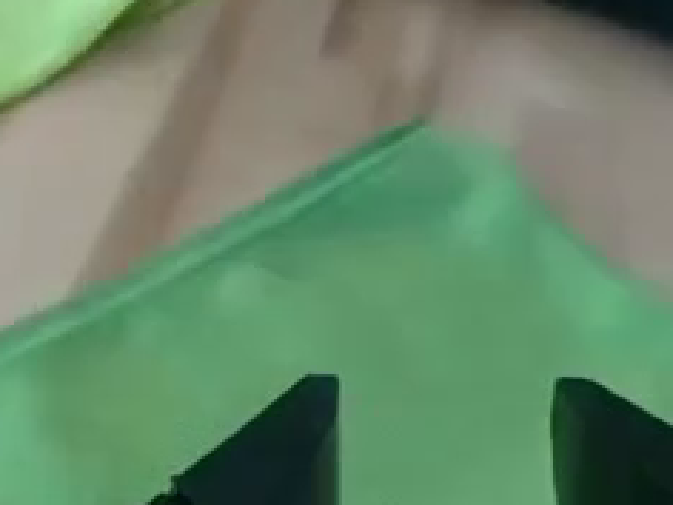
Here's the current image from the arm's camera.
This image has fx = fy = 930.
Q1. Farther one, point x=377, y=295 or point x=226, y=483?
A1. Comparing how far point x=377, y=295 and point x=226, y=483 are from the camera, the farther is point x=377, y=295.

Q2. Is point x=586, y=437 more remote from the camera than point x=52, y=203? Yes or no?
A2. no

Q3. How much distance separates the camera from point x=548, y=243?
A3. Relative to the camera, point x=548, y=243 sits at a depth of 33.4cm.

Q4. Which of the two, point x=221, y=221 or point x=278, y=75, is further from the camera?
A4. Between point x=221, y=221 and point x=278, y=75, the object deeper in the scene is point x=278, y=75.

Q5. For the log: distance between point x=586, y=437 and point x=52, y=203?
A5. The distance from point x=586, y=437 to point x=52, y=203 is 23.4cm.

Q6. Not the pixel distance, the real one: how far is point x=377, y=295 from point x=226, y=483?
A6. The direct distance between point x=377, y=295 and point x=226, y=483 works out to 22.3cm.

